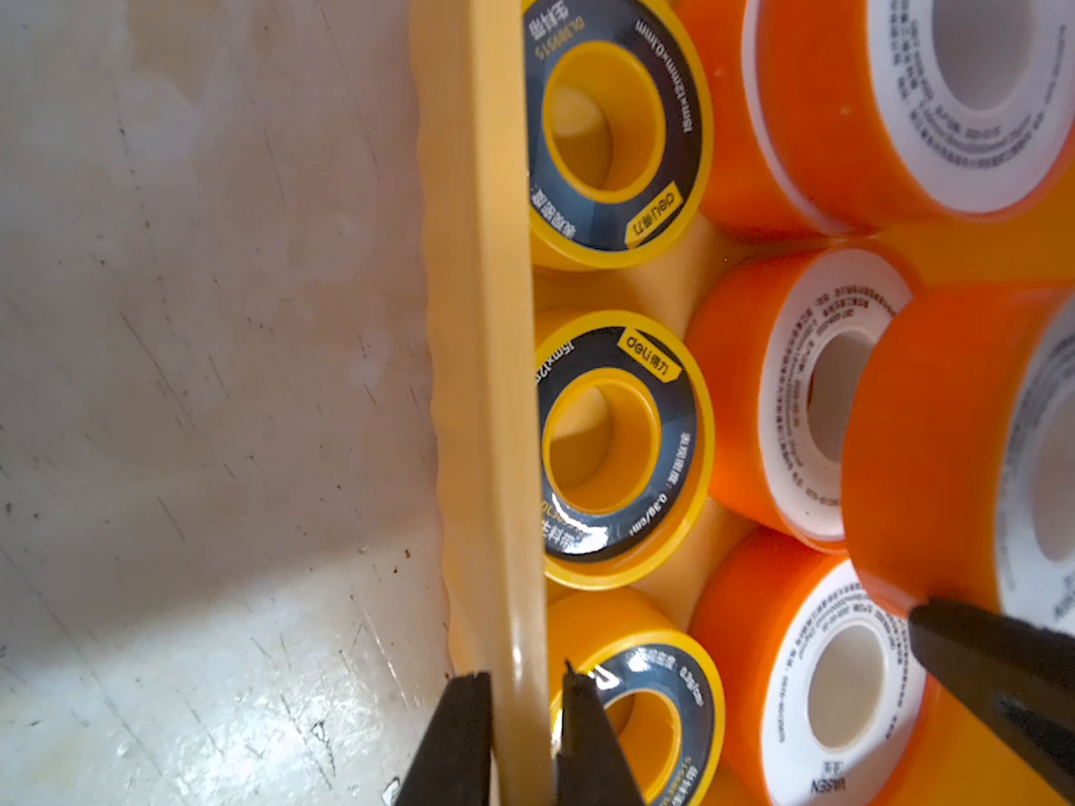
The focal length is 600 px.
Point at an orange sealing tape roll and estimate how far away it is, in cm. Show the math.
Pixel: (937, 454)
Edge pixels: (985, 606), (1034, 289)
Size in pixels = √((1034 − 985)² + (606 − 289)²) = 321 px
Real size ≈ 5.4 cm
Depth = focal length × real size / size in pixels = 600 × 5.4 / 321 = 10.1 cm
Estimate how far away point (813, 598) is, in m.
0.143
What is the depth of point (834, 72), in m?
0.114
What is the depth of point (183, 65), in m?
0.102
